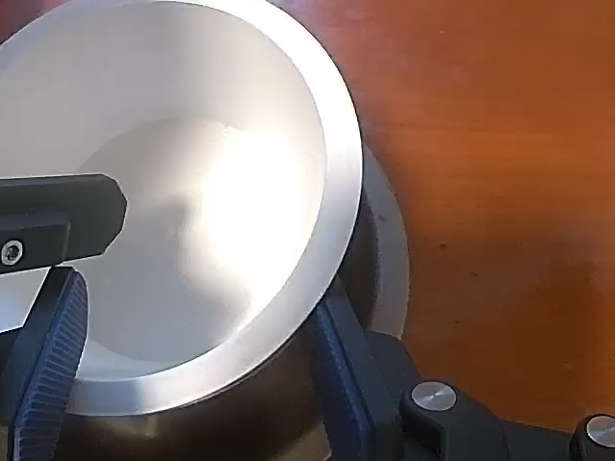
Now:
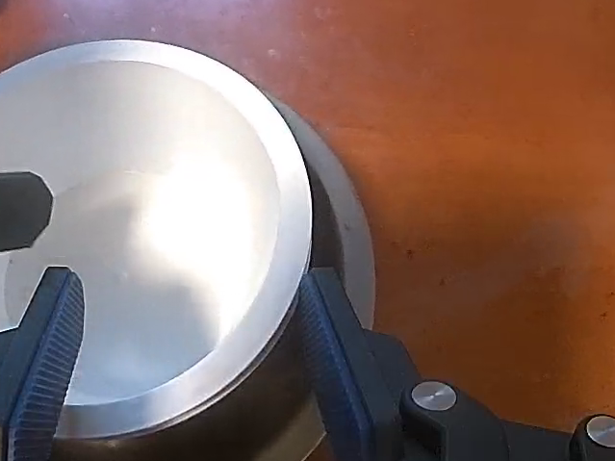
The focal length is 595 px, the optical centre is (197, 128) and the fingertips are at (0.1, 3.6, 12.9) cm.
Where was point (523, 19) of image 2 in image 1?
[550, 19]
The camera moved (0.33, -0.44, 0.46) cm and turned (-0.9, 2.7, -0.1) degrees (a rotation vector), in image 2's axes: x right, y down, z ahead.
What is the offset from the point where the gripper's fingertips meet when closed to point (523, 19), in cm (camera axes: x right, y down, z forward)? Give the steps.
Match in image 1: (550, 19)
Lens distortion: too large to triangulate
Depth ≈ 24.6 cm
Right of the camera ≈ 15.3 cm
Down from the camera ≈ -5.1 cm
Offset = (right, down, depth) − fingertips = (15.3, -5.1, 24.6) − (0.1, 3.6, 12.9) = (15.2, -8.7, 11.7) cm
Between the fingers? no
